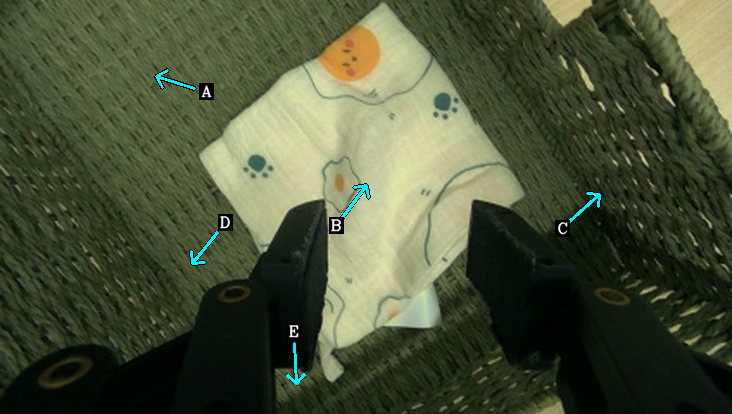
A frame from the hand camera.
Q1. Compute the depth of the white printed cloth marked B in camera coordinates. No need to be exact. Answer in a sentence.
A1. The estimated depth of the white printed cloth marked B from the camera is 8 inches.

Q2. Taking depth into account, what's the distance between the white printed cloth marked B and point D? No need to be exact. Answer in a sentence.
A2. From the white printed cloth marked B to point D it is 5 inches.

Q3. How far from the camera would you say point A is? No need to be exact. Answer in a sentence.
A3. The distance from the camera to point A is 9 inches.

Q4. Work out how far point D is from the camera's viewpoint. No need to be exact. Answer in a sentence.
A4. In camera coordinates, point D has a depth of 9 inches.

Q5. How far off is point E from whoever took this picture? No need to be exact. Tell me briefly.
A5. Point E appears at a camera distance of 10 inches.

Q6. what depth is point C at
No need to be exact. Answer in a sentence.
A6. The z-distance from the camera to point C is 8 inches.

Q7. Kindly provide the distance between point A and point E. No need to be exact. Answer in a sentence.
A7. The Euclidean distance from point A to point E measures 8 inches.

